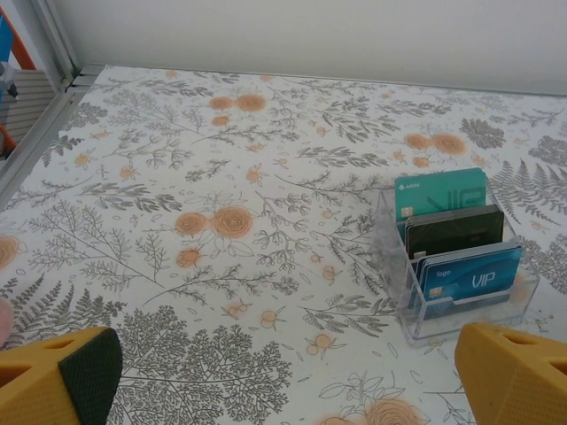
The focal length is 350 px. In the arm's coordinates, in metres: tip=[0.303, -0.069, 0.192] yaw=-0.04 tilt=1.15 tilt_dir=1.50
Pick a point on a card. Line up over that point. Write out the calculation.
Card: pixel (423, 194)
Where the gripper would land: below the image
Gap right in the image ≈ 0.126 m
Gap up in the image ≈ 0.171 m
Image right, in the arm's axes = (cos(yaw), sin(yaw)) = (cos(-0.04), sin(-0.04)) = (0.999, -0.040)
Image up, in the arm's axes = (-sin(yaw), cos(yaw)) = (0.040, 0.999)
Move = gap right × image right + gap up × image up = 0.126 × (0.999, -0.040) + 0.171 × (0.040, 0.999) = (0.133, 0.166) m
New position = tip + move = (0.303, -0.069) + (0.133, 0.166) = (0.436, 0.097) m
Distance to move = √(0.133² + 0.166²) = 0.213 m
Lined up already (within 0.02 m)? 0.213 ≥ 0.02, so no
